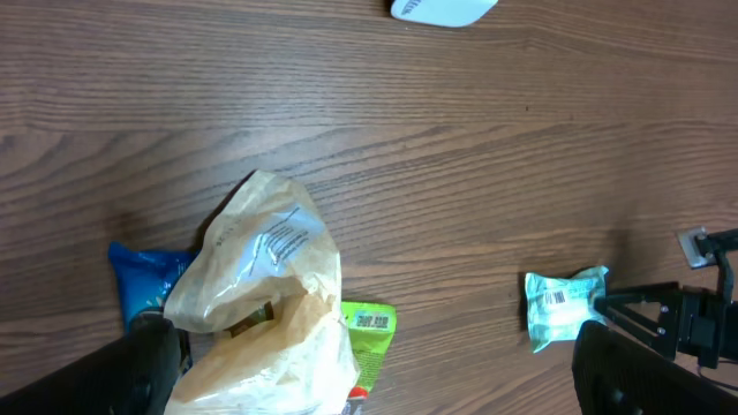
How far ahead, along the approach direction, is the teal wipes packet at (559, 297) from the gripper fingers? Reply in plain English. The teal wipes packet at (559, 297) is 25.6 cm ahead.
Which way is the teal wipes packet at (559, 297) from the gripper, left or right? Reply in plain English. Right!
